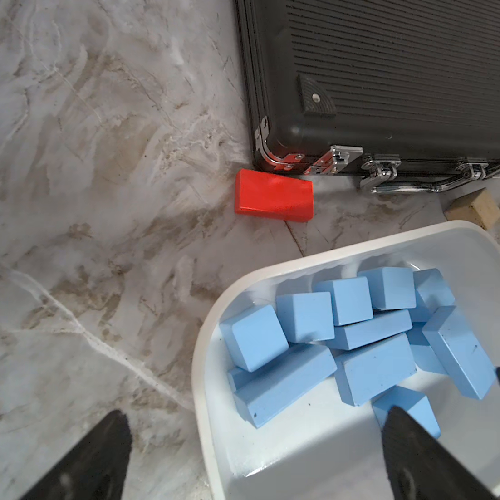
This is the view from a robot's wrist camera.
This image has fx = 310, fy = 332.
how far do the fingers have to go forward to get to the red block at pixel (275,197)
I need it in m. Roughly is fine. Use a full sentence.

Looking down the gripper's axis, the fingertips are behind the red block at pixel (275,197) by 0.16 m.

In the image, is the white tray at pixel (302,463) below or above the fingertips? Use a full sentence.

The white tray at pixel (302,463) appears below the fingertips in the image.

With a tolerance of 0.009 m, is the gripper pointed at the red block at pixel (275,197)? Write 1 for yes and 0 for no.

0

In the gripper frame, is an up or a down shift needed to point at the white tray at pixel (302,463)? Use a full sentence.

In the tool frame, pointing straight at the white tray at pixel (302,463) requires the gripper to move down.

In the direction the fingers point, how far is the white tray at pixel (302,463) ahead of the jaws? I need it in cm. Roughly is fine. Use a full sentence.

Along where the gripper points, the separation between its tips and the white tray at pixel (302,463) is 7 cm.

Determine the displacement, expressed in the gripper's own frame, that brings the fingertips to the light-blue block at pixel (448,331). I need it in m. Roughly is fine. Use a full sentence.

Using the gripper's own axes, the move from the fingertips to the light-blue block at pixel (448,331) is 0.14 m to the right, 0.07 m down and 0.11 m forward.

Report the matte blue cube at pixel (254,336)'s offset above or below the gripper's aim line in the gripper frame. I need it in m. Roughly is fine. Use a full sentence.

The TCP, moving up or down in the gripper's frame to center on the matte blue cube at pixel (254,336), needs to go 0.04 m down.

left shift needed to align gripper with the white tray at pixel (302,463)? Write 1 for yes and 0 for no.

0

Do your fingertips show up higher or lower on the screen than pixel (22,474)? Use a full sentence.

In the image, the fingertips appear higher than pixel (22,474).

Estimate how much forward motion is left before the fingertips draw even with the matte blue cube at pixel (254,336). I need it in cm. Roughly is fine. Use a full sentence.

Depth-wise, along the approach, the matte blue cube at pixel (254,336) lies in front of the fingers by 8 cm.

